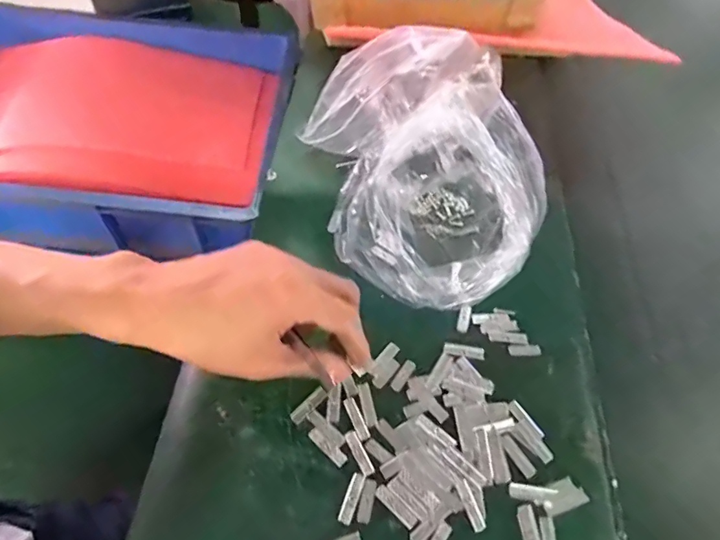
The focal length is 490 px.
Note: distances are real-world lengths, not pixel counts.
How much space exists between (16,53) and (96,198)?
431 millimetres

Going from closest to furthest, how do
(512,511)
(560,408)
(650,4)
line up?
(512,511), (560,408), (650,4)

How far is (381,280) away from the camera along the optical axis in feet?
1.279

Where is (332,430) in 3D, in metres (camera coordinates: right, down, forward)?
(-0.019, 0.110, 0.337)

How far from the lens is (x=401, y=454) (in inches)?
13.01

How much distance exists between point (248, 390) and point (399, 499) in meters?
0.124

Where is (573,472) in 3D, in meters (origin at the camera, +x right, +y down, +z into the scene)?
(0.142, 0.136, 0.328)

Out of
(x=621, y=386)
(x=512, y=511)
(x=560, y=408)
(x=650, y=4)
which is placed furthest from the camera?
(x=621, y=386)

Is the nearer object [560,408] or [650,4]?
[560,408]

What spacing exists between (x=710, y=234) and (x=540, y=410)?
1131 mm

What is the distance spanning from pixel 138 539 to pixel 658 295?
1.350m

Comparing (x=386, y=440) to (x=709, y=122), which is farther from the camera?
(x=709, y=122)

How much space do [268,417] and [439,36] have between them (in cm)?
31.3

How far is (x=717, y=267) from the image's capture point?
1188 millimetres

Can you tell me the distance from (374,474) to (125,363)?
518mm

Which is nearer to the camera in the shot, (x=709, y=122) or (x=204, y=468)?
(x=204, y=468)

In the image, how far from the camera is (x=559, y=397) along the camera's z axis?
1.183 ft

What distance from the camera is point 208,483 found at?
0.314 metres

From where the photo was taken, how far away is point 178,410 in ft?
1.123

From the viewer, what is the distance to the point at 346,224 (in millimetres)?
419

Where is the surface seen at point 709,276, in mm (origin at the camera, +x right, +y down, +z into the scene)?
(851, 15, 1198)

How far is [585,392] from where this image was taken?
1.202 ft

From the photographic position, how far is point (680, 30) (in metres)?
1.133
